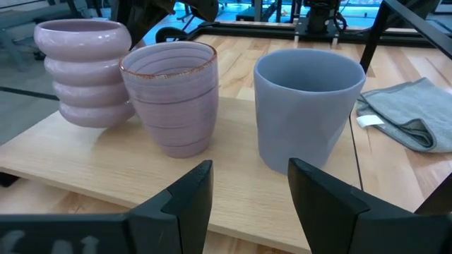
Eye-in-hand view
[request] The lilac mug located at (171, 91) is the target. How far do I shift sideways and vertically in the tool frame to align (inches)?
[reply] To line the gripper up with the lilac mug located at (171, 91) in its own frame, it should move 2.2 in to the left and 0.8 in up.
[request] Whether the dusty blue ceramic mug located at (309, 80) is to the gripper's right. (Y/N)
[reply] Y.
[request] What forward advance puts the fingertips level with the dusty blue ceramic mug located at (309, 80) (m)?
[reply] Something like 0.137 m.
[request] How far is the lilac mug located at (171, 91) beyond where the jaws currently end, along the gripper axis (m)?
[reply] About 0.087 m along the axis.
